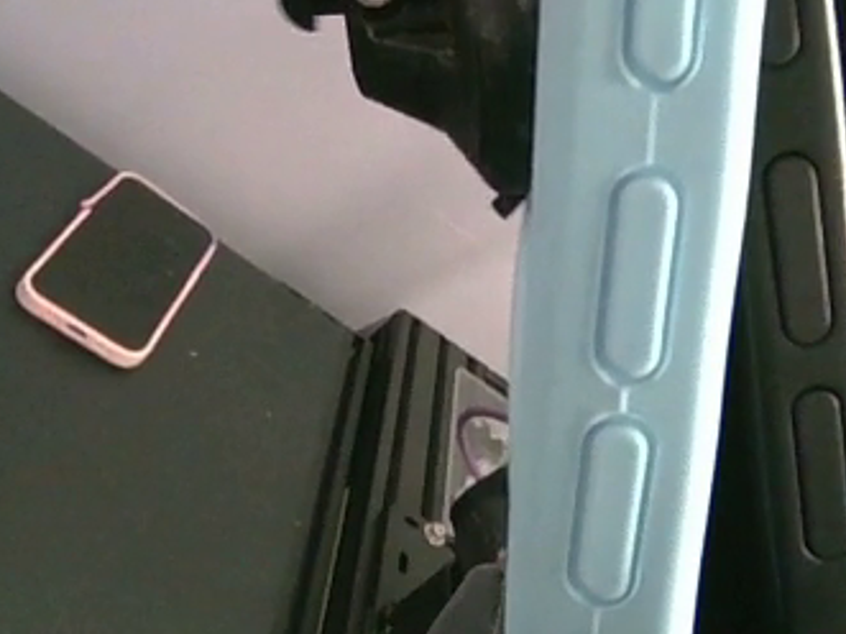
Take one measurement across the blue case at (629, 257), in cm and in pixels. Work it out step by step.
True size ~ 1.1 cm
Opposite edges: (523, 254), (738, 262)
Size in pixels = sqrt((738 - 523)**2 + (262 - 254)**2) = 215 px
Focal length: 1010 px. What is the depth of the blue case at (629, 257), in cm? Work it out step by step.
Depth = focal length * true size / size in pixels = 1010 * 1.1 / 215 = 5.2 cm
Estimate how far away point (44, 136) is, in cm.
62.5
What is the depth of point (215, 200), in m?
0.748
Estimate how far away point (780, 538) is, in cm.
6.1
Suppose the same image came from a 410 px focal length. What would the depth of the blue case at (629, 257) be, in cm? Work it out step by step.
Depth = focal length * true size / size in pixels = 410 * 1.1 / 215 = 2.1 cm
